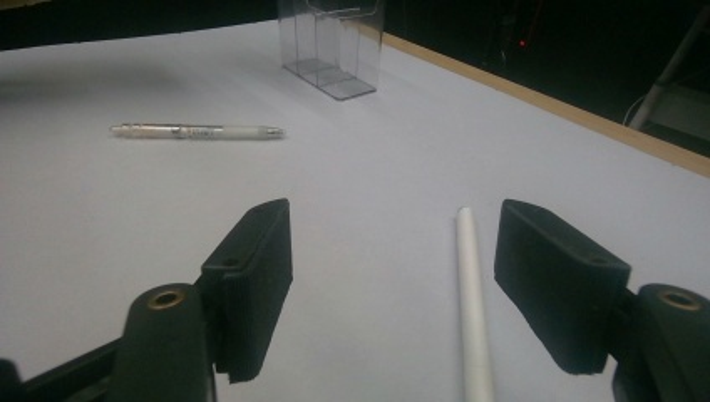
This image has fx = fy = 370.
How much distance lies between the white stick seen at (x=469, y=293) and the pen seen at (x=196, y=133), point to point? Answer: ~261 mm
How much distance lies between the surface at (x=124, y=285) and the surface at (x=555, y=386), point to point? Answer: ~230 mm
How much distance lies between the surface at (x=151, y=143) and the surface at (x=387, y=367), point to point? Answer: ~269 mm
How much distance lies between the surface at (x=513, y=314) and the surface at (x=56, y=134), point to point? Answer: ~381 mm
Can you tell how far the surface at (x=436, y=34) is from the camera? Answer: Roughly 1628 mm.
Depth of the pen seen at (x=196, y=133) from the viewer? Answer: The camera is 321 mm from the pen seen at (x=196, y=133).
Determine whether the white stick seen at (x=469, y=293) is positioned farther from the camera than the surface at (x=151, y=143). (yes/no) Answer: no
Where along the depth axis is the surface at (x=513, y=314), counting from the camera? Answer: That's 205 mm.
